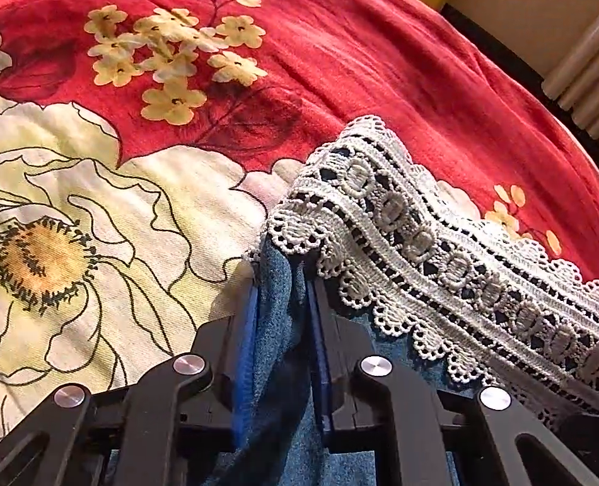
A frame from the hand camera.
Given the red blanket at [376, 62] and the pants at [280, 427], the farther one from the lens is the red blanket.
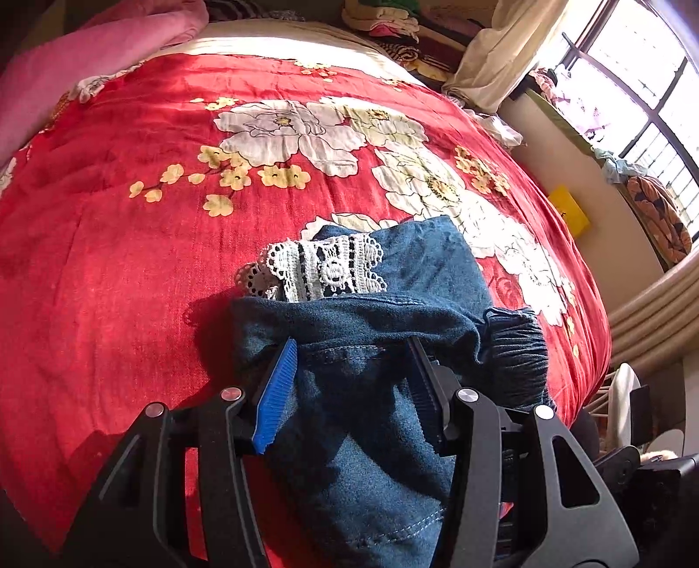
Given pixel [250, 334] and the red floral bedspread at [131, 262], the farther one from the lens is the red floral bedspread at [131, 262].
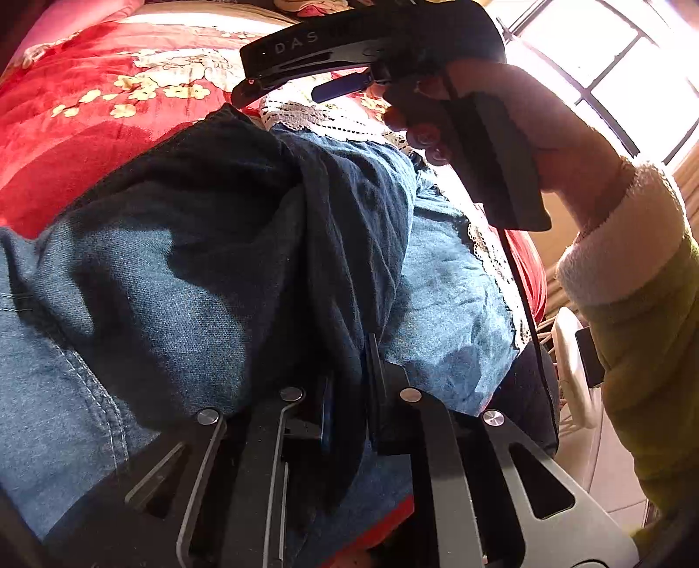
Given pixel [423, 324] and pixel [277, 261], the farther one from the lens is pixel [423, 324].
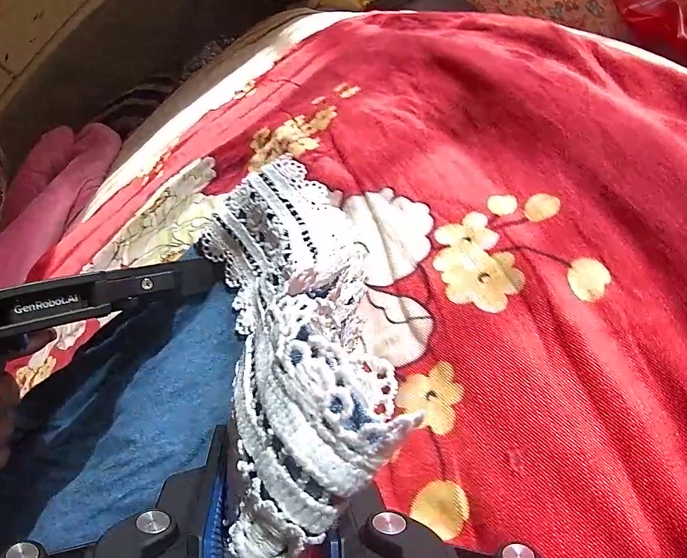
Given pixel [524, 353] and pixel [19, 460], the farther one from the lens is pixel [19, 460].
